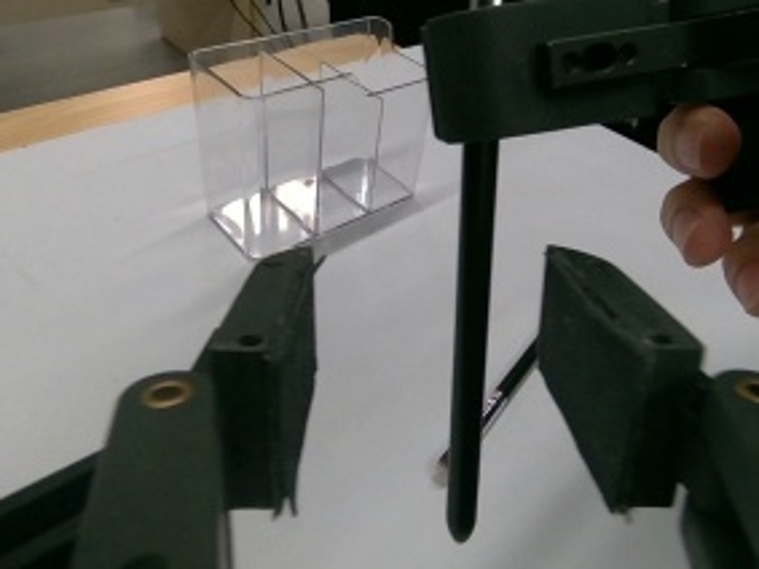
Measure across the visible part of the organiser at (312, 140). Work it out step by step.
Real size ≈ 11.6 cm
Edges: (295, 33), (331, 231)
Size in the image = sqrt((331 - 295)^2 + (231 - 33)^2) = 201 px
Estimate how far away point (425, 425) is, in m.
0.260
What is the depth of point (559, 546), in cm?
22.5
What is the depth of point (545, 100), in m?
0.106
